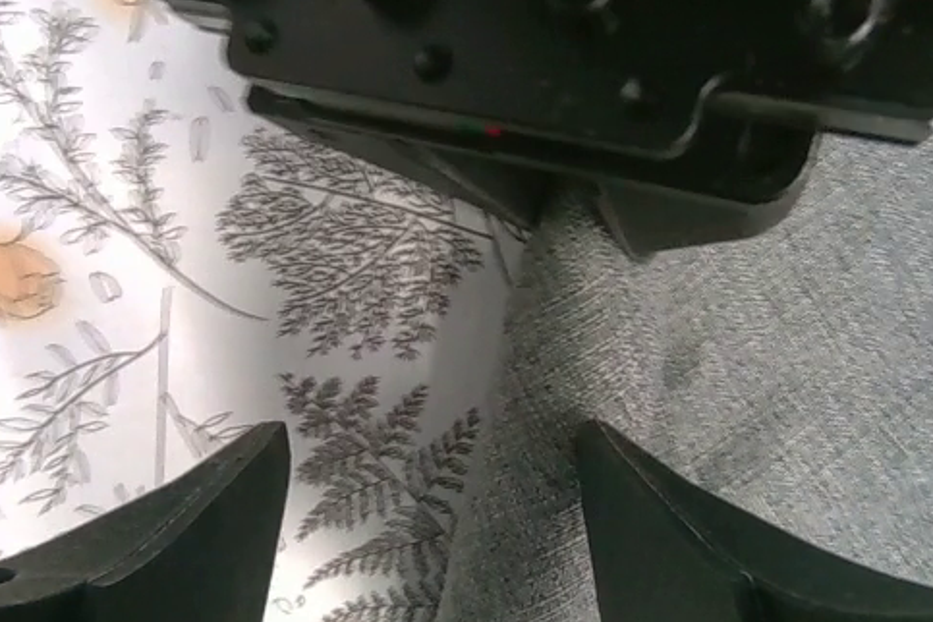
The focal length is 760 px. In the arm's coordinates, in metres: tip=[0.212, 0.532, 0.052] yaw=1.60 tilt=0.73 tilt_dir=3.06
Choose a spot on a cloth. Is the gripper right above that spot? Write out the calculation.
Cloth: at (845, 371)
Where the gripper would land: (421, 405)
Offset right in the picture ≈ 0.104 m
Offset up in the picture ≈ 0.007 m
Picture right, in the arm's axes = (cos(yaw), sin(yaw)) = (cos(1.60), sin(1.60)) = (-0.029, 1.000)
Picture up, in the arm's axes = (-sin(yaw), cos(yaw)) = (-1.000, -0.029)
Move = offset right × picture right + offset up × picture up = 0.104 × (-0.029, 1.000) + 0.007 × (-1.000, -0.029) = (-0.010, 0.104) m
New position = tip + move = (0.212, 0.532) + (-0.010, 0.104) = (0.202, 0.636) m
Distance to move = √((-0.010)² + 0.104²) = 0.104 m
Lined up (within 0.02 m)? 0.104 ≥ 0.02, so no
